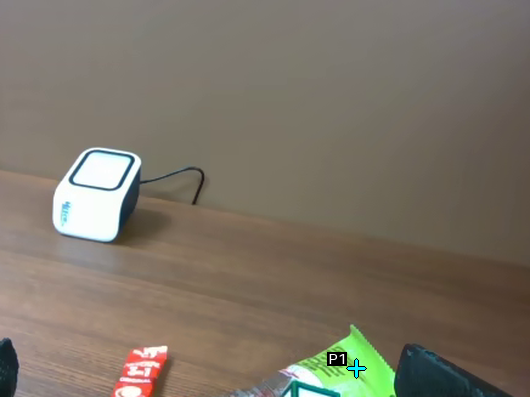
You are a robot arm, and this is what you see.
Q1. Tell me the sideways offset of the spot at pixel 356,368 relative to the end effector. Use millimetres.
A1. 111 mm right

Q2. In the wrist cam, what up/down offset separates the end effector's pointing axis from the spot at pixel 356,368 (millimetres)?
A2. 153 mm down

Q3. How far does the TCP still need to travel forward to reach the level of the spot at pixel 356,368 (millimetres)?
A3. 148 mm

